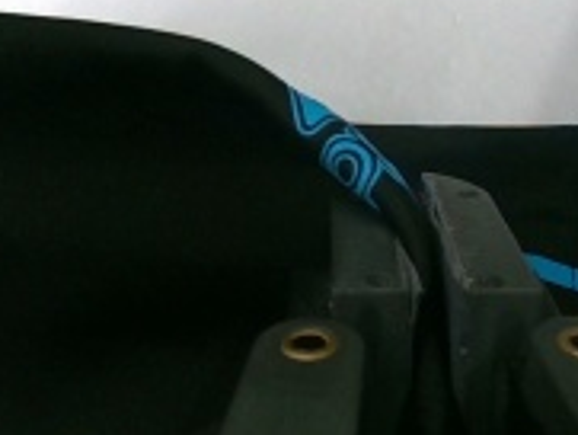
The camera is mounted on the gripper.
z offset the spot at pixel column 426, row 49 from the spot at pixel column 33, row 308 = 53 mm
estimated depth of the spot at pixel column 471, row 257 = 84 mm
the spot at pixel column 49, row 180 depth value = 167 mm
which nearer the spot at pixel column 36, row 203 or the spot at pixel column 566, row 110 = the spot at pixel column 36, row 203
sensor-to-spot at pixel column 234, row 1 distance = 261 mm
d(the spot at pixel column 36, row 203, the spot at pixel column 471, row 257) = 117 mm
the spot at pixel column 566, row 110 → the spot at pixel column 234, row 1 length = 130 mm
